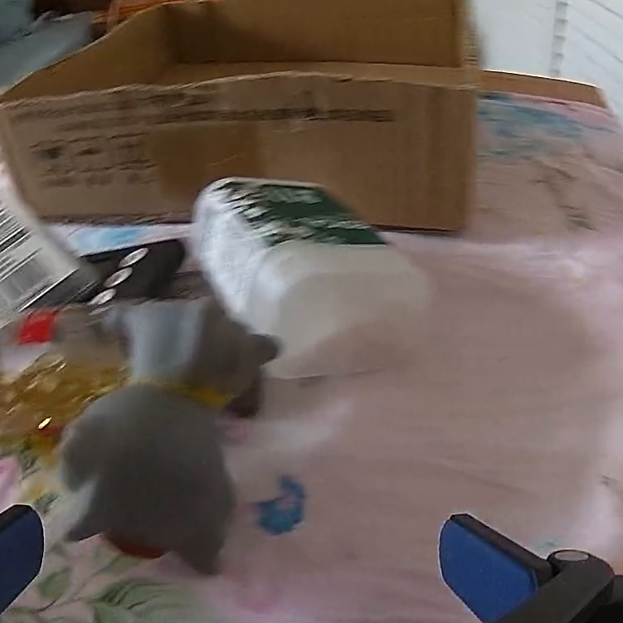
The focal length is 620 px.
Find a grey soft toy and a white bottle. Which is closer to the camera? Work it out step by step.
Grey soft toy: pixel (124, 486), depth: about 15.1 cm
White bottle: pixel (289, 261), depth: about 19.4 cm
Depths: 15.1 < 19.4
Closer to the camera: grey soft toy
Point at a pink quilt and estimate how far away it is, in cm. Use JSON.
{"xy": [576, 400], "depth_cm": 20.0}
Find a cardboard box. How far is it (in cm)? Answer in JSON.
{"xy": [349, 93], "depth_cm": 24.1}
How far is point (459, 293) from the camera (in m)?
0.251
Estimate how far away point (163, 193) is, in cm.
30.6
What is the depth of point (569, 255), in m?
0.257
